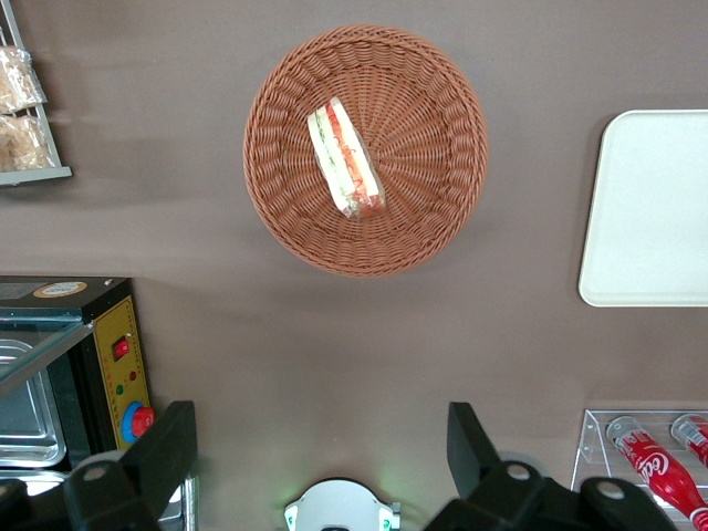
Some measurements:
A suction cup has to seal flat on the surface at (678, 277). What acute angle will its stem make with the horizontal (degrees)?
90
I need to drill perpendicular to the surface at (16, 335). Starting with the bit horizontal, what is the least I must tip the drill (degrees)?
80
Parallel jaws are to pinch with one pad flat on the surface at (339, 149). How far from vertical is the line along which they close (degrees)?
43
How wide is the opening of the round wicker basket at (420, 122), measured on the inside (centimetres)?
27.4
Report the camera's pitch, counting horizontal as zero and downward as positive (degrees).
73
